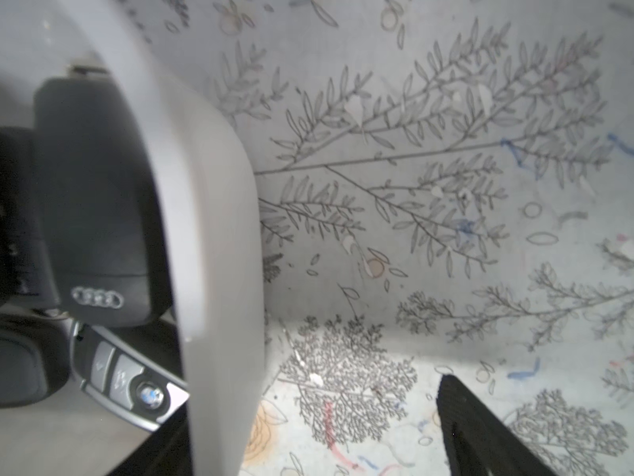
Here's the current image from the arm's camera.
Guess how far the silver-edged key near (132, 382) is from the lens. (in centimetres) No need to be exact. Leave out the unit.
10
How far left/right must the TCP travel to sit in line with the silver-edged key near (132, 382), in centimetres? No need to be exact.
8 to the left
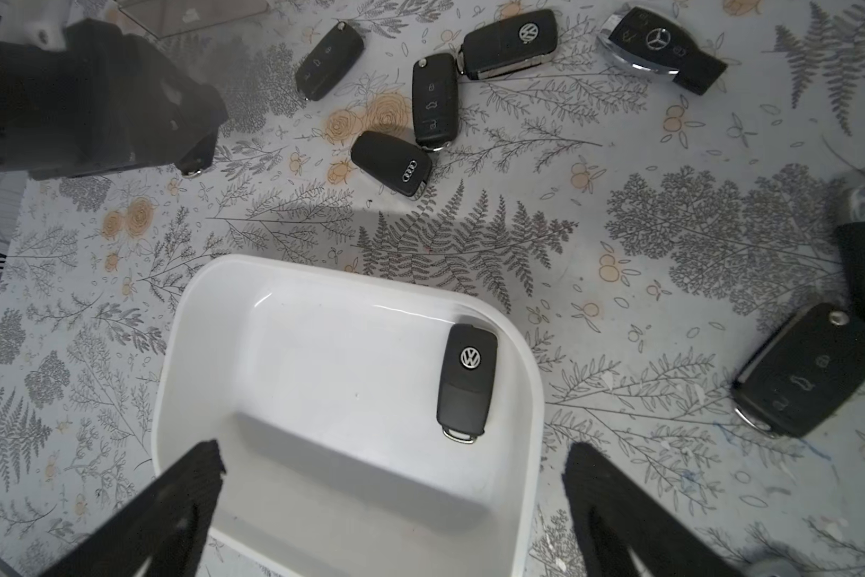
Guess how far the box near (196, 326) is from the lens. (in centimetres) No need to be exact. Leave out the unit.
27
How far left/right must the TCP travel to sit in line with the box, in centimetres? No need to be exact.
15 to the left
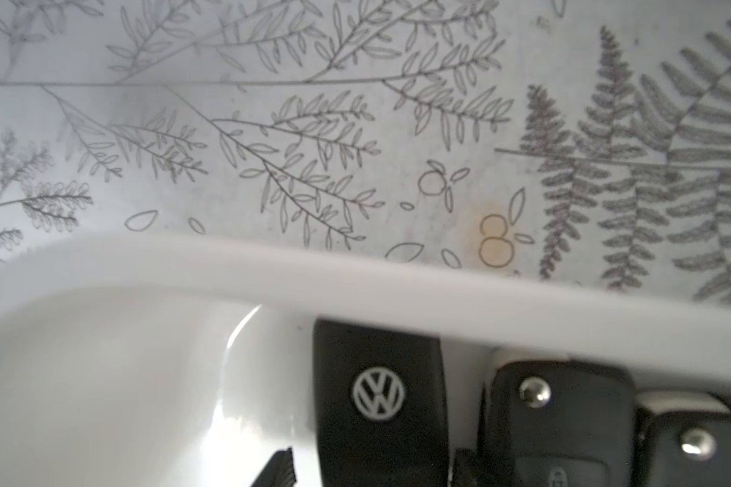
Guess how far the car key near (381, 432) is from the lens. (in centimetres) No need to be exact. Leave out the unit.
9
